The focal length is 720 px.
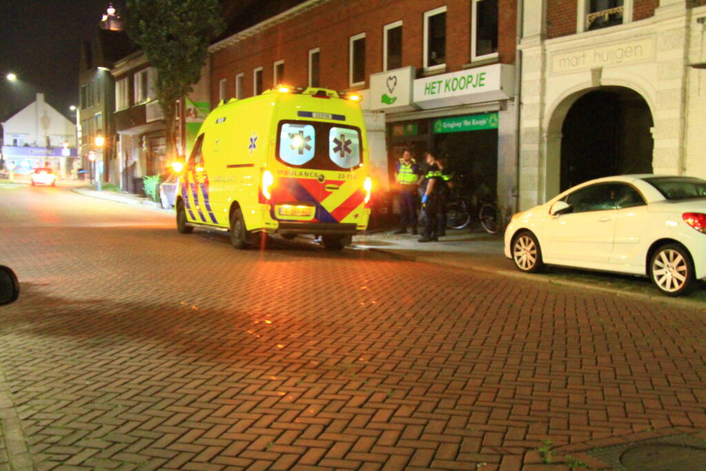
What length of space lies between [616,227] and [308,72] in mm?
18178

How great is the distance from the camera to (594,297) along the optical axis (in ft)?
30.8

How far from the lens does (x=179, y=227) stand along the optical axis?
17609 mm

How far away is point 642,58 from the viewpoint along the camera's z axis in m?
14.4

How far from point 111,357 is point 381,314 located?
9.91 ft

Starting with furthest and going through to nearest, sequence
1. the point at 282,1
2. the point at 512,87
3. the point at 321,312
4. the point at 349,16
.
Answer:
the point at 282,1
the point at 349,16
the point at 512,87
the point at 321,312

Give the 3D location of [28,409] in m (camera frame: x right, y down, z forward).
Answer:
(-2.14, 1.15, 4.78)

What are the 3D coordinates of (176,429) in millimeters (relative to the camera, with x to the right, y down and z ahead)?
(-1074, 1183, 4402)

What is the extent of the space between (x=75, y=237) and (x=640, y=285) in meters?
11.9

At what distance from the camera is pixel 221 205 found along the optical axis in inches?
570

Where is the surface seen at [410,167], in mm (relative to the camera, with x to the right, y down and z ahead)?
(1286, -1533, 16250)

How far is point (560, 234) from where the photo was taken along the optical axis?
10.7 m

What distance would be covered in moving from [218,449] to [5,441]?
1258 millimetres

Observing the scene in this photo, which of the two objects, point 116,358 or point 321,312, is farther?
point 321,312

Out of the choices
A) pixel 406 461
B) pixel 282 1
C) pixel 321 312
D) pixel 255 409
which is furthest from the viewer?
pixel 282 1

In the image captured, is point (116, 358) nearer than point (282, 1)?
Yes

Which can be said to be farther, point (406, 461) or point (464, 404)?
point (464, 404)

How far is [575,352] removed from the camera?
6410 mm

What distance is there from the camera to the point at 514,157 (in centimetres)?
1739

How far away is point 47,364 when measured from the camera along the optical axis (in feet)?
19.2

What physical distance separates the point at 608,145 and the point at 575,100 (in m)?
2.18

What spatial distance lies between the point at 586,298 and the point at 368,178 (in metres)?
5.41

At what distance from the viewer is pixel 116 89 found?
161 ft
